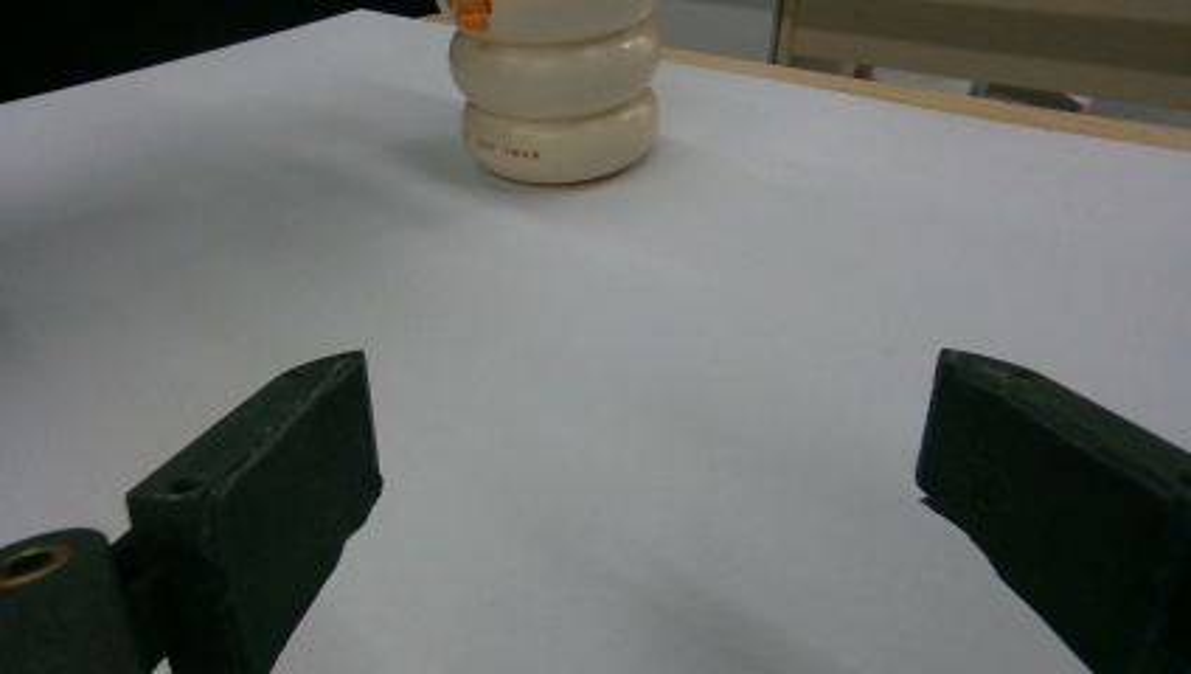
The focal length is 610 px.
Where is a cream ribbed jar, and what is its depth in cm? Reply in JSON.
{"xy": [557, 60], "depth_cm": 26.0}
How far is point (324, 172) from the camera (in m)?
0.33
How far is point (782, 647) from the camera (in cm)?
13.2
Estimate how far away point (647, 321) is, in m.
0.22
